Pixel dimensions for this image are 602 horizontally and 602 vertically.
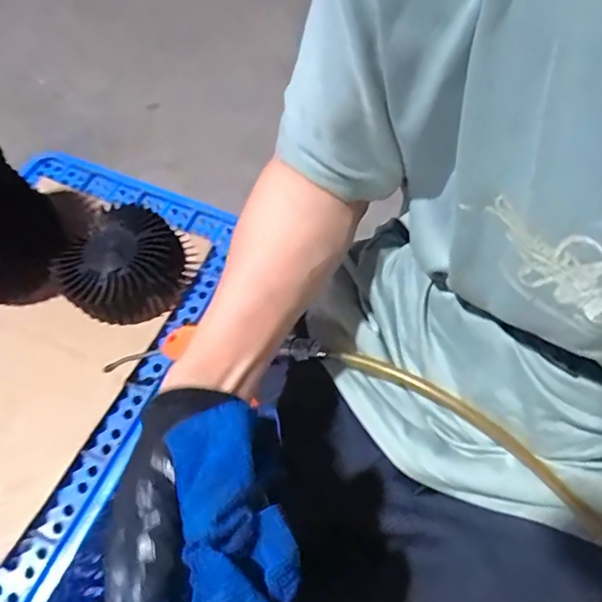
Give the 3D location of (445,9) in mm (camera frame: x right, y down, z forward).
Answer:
(66, -134, 234)

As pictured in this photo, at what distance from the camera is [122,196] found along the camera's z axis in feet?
2.575

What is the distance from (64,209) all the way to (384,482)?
569 mm

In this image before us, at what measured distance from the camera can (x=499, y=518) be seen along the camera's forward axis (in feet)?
1.311

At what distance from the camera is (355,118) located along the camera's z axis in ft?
1.060

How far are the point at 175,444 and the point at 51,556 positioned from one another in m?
0.390

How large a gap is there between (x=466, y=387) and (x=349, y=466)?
0.402ft

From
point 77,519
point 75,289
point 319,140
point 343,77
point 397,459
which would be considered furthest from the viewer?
point 75,289

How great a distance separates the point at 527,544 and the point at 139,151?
1063 millimetres

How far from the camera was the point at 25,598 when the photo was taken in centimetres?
51.5

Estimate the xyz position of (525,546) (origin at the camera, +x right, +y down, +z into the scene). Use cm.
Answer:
(17.0, 18.6, 38.7)

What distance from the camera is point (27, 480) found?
577 millimetres

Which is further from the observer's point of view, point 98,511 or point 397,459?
point 98,511

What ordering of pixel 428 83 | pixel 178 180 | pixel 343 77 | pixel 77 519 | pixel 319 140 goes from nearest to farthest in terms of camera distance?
pixel 428 83, pixel 343 77, pixel 319 140, pixel 77 519, pixel 178 180

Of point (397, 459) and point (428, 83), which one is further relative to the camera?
point (397, 459)

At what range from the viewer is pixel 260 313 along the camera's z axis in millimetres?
358

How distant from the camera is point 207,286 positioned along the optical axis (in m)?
0.709

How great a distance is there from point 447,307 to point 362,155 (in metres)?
0.130

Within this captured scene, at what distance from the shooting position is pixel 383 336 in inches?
17.53

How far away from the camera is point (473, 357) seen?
378mm

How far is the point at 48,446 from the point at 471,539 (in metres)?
0.474

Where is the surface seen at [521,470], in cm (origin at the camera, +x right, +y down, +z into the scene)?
(16.7, 12.8, 38.5)
